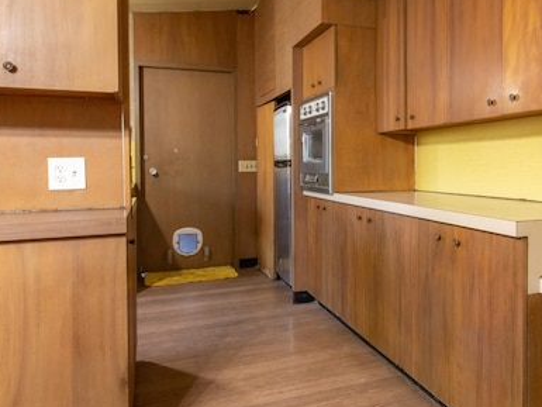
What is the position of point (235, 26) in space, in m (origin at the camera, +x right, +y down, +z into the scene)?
(-0.35, -1.86, 4.55)

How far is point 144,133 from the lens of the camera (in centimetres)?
447

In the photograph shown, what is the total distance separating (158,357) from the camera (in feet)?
8.88

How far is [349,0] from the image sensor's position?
2771mm

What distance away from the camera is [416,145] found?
2.93 metres

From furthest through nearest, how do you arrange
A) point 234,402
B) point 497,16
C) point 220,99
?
point 220,99 > point 234,402 > point 497,16

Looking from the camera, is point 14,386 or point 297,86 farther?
point 297,86

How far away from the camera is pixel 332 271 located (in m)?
2.99

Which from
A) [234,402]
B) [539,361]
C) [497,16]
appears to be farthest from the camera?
[234,402]

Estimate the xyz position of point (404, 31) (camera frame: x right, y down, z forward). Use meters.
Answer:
(0.81, -1.04, 2.51)

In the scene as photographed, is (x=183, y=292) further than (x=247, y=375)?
Yes

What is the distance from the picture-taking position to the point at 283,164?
150 inches

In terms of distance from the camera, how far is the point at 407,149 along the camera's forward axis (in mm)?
2950

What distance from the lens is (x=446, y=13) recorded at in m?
2.11

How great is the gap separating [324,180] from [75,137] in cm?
161

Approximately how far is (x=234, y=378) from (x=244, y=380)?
6 cm

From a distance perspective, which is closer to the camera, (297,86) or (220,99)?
(297,86)

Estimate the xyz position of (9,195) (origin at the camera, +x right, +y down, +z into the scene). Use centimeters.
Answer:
(-99, -4, 184)

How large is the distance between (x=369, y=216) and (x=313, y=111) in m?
1.06

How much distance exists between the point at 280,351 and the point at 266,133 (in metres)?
2.27

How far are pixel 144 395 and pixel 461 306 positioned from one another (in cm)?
156

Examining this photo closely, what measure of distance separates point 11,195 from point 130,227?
0.44 meters

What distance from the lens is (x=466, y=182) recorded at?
243 centimetres
